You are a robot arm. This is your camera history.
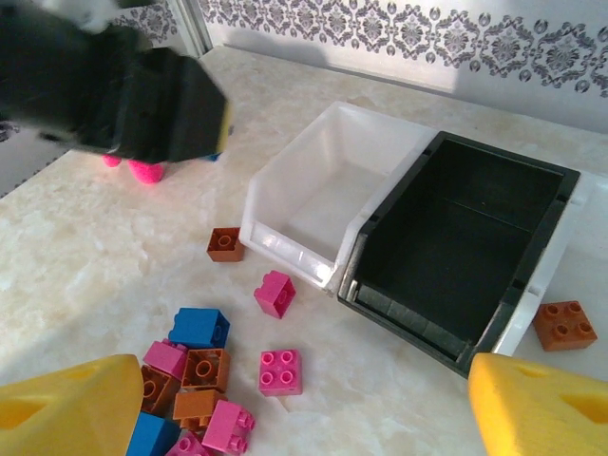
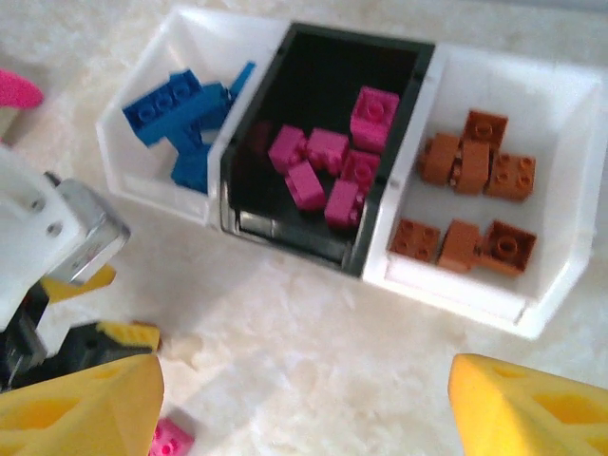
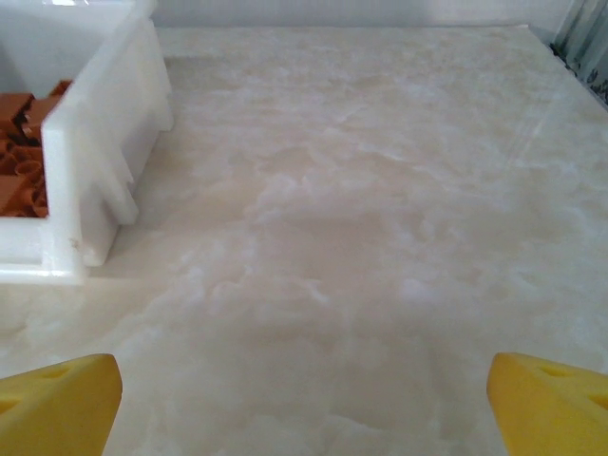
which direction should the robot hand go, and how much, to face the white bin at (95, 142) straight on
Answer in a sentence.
Shift 3.8 in to the left and 1.4 in up.
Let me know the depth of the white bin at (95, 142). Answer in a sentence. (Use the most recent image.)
It's 6.7 in away.
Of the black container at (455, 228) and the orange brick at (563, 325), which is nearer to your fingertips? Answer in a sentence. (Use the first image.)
The orange brick is the closer one.
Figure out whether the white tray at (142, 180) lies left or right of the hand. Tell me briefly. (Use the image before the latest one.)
Left, no doubt.
